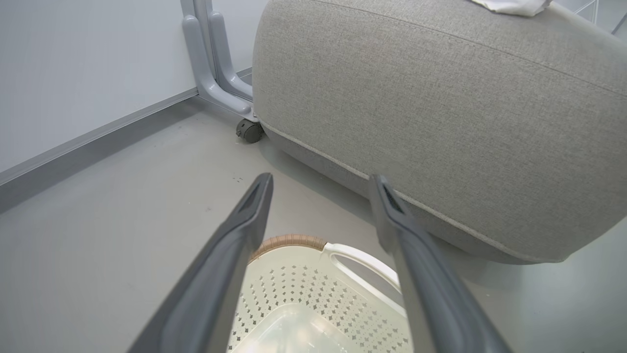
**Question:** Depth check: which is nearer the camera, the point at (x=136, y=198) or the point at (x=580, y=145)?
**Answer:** the point at (x=580, y=145)

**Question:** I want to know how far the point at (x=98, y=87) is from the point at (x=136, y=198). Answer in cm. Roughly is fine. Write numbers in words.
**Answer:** twenty-one centimetres

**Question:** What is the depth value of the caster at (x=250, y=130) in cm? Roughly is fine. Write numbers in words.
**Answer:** fifty-four centimetres

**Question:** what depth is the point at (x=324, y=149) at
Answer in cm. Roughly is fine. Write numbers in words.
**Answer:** thirty-eight centimetres

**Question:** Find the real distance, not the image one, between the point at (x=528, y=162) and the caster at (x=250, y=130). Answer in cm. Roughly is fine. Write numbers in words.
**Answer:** forty-eight centimetres

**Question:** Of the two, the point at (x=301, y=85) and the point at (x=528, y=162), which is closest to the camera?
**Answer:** the point at (x=528, y=162)

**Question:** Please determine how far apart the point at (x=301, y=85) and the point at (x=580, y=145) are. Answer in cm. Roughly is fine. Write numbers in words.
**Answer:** thirty-two centimetres

